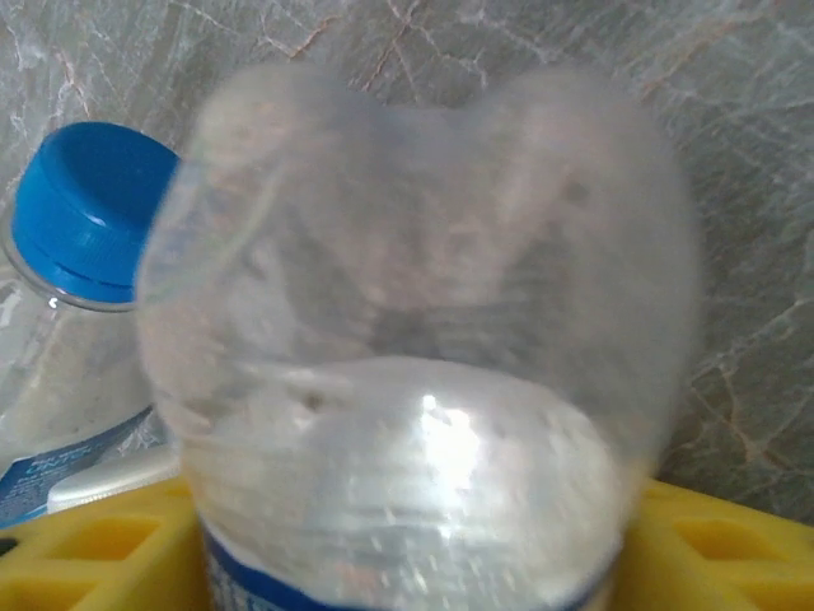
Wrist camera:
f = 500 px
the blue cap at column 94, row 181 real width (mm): 23
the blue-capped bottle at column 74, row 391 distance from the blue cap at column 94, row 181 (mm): 47
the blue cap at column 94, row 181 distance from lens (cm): 8.4
